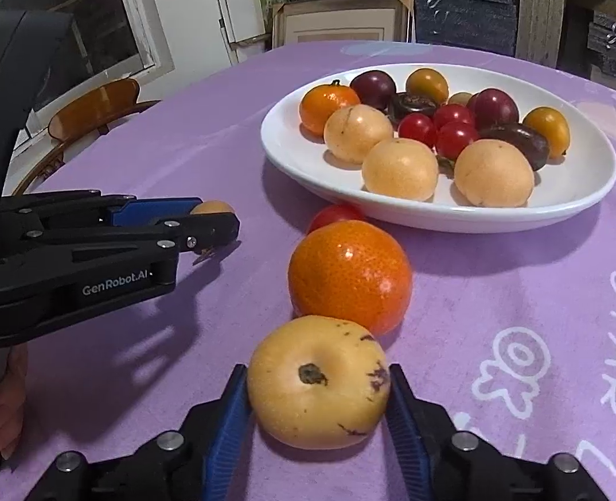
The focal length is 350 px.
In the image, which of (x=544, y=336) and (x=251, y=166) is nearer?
(x=544, y=336)

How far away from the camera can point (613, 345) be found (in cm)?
11.4

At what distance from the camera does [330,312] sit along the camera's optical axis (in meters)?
0.120

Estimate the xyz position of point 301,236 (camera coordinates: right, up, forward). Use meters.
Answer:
(-0.004, 0.008, 0.199)

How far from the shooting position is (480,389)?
0.386 ft

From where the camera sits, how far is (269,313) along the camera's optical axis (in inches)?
6.44

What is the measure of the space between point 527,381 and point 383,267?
0.254ft

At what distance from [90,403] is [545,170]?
0.311 meters

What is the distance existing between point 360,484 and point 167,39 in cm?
152.6

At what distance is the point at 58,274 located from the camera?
8.4cm

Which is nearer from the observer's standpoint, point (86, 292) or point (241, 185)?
point (86, 292)

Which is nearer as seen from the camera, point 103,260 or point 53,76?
point 103,260

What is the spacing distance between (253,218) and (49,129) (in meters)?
1.111

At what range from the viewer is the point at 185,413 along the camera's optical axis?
131mm

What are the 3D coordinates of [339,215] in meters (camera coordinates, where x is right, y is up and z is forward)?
(0.014, 0.016, 0.164)

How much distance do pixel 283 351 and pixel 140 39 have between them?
152.7 centimetres

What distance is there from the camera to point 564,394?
10.6 centimetres

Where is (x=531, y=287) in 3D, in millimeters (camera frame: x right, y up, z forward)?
(109, -16, 147)

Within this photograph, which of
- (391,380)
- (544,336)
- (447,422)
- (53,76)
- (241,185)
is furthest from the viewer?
(53,76)

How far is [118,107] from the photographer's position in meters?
0.901

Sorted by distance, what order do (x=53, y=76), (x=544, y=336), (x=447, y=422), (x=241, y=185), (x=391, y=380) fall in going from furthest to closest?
(x=53, y=76), (x=241, y=185), (x=544, y=336), (x=391, y=380), (x=447, y=422)

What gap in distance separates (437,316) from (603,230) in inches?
5.45

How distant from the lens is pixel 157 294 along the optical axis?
0.115 meters
